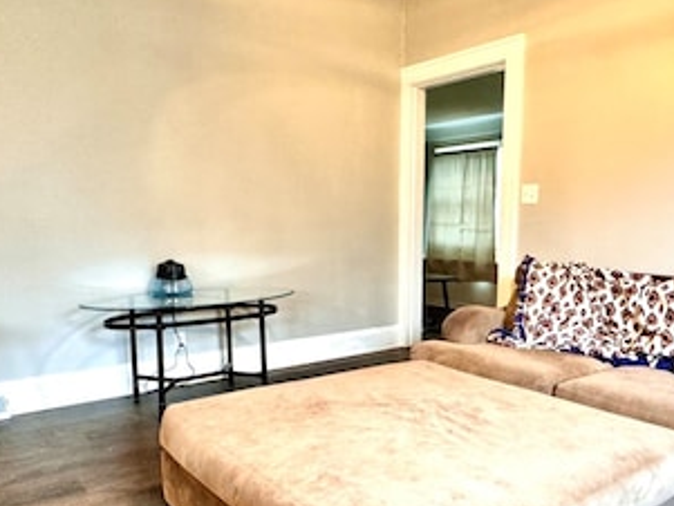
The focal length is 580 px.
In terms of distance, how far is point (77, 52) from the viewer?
3.29 m

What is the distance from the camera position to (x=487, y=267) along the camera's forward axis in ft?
22.8

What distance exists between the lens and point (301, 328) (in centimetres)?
421

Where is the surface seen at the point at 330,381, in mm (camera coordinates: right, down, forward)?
(-20, 512, 2228)

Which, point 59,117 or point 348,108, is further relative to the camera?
point 348,108

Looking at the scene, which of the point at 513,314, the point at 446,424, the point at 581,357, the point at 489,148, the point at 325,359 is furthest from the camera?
the point at 489,148

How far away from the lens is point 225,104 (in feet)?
12.4

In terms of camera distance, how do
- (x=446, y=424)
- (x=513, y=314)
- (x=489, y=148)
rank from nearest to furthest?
(x=446, y=424) < (x=513, y=314) < (x=489, y=148)

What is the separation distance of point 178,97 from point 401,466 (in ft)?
9.33

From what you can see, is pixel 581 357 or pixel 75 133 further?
pixel 75 133

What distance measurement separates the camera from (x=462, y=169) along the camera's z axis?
7.30 meters

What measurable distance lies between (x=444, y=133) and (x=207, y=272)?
468 centimetres

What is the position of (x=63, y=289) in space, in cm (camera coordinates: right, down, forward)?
(-151, 22, 330)

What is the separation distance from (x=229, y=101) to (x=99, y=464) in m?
2.31

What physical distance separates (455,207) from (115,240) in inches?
191

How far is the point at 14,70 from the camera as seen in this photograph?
3.13m

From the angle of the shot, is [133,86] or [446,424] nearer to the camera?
[446,424]

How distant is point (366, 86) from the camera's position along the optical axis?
4429 millimetres

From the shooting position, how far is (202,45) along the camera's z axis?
3697mm

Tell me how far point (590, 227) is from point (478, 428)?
202 centimetres

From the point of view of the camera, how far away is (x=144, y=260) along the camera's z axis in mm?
3559

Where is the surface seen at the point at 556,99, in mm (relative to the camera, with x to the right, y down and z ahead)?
(1314, -892, 3473)

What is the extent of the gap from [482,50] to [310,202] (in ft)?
5.06
